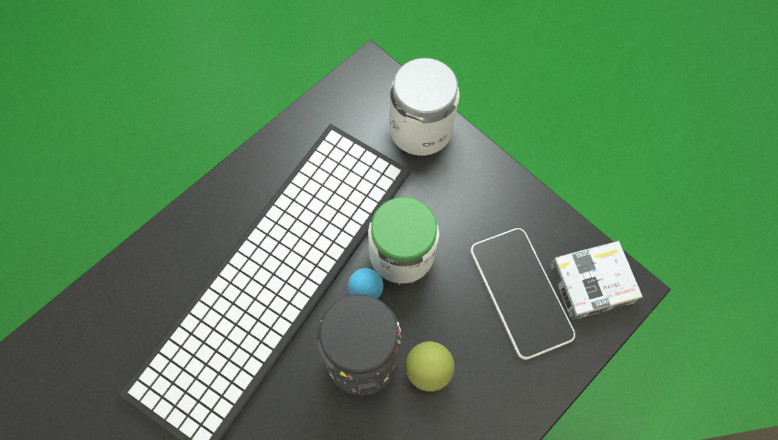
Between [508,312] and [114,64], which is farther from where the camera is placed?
[114,64]

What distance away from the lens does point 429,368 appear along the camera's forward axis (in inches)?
30.15

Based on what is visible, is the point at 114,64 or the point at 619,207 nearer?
the point at 619,207

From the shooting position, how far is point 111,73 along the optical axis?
1.889 m

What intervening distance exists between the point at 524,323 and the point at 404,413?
0.599ft

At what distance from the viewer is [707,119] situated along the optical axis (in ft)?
6.091

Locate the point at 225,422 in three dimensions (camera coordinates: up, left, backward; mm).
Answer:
(-232, 188, -782)

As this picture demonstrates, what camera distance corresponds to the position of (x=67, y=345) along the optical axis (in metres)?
0.827

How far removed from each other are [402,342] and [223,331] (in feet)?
0.709

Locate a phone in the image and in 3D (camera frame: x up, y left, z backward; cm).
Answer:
[522,293], at (-9.2, -16.6, -85.0)

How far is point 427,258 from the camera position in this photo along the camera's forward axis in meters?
0.791

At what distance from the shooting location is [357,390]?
30.06 inches

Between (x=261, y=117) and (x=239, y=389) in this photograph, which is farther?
(x=261, y=117)

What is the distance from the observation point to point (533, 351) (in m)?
0.822

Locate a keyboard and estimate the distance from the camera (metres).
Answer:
(264, 290), 0.838 metres

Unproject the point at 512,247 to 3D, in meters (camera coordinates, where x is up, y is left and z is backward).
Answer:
(-0.036, -0.158, -0.872)

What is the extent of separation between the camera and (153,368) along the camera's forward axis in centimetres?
80.4

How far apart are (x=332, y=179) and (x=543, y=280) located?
0.300 m

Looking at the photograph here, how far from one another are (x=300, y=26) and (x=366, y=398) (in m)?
1.402
